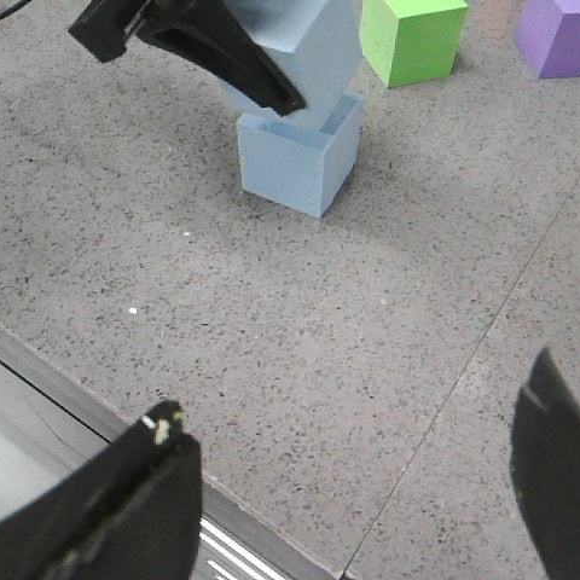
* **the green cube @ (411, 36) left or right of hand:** right
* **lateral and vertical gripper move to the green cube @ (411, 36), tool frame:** right 1.9 in; up 3.2 in
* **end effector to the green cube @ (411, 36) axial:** 15.5 in
